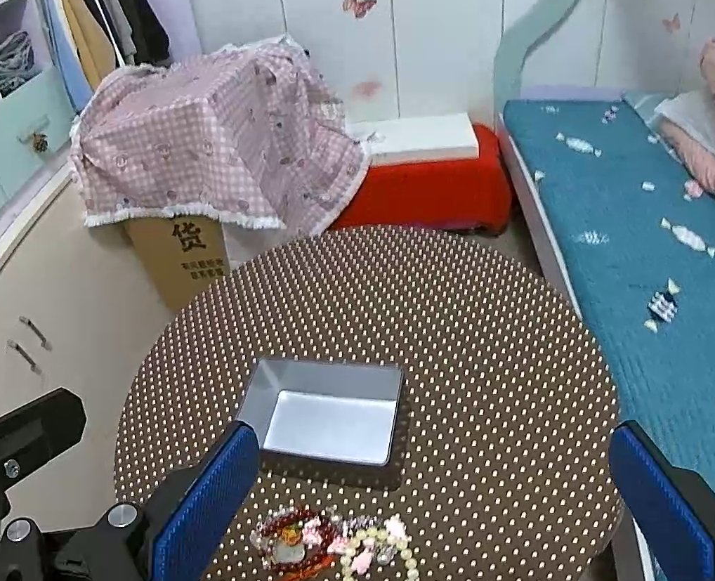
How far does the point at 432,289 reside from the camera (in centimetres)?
52.1

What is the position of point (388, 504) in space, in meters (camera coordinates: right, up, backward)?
(0.022, -0.188, -0.351)

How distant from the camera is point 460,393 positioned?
1.360 ft

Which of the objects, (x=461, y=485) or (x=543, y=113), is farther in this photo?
(x=543, y=113)

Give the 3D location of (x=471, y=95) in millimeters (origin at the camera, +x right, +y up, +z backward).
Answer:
(418, 767, -1528)

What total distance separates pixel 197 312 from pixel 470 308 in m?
0.363

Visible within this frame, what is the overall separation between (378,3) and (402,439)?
4.862 ft

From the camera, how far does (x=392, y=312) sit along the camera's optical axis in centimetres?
50.6

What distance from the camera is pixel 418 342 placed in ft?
1.540

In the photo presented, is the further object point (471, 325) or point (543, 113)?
point (543, 113)

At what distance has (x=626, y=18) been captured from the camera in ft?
3.819

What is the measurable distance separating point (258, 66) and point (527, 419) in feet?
3.968

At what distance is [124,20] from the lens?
1106 millimetres

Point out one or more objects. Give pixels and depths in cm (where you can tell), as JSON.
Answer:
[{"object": "round brown polka-dot table", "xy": [489, 374], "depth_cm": 42.3}, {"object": "empty grey metal tin", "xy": [329, 415], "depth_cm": 42.3}, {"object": "cream bead bracelet", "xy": [380, 564]}]

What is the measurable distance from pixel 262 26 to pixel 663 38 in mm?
1549

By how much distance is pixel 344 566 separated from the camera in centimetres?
31.5

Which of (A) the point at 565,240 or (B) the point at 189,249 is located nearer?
(A) the point at 565,240

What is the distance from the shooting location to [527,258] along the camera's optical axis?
145.8 centimetres
